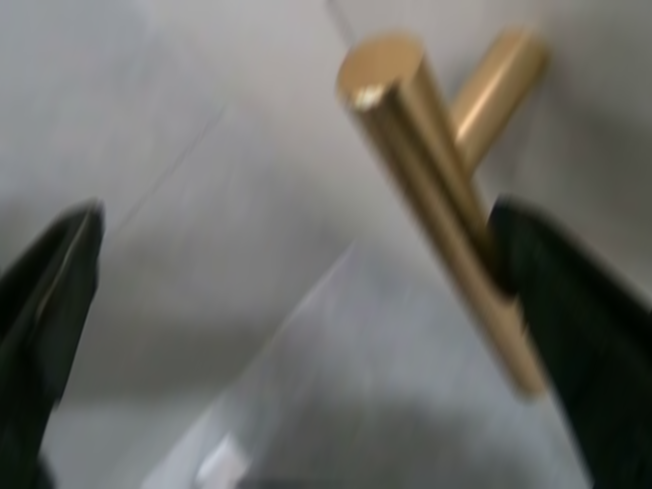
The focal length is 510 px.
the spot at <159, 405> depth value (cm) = 99
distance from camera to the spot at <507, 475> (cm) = 72
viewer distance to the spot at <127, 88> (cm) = 66
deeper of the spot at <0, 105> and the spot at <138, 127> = spot at <138, 127>
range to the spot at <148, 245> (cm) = 80
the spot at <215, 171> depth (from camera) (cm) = 81
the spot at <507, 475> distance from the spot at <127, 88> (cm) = 73
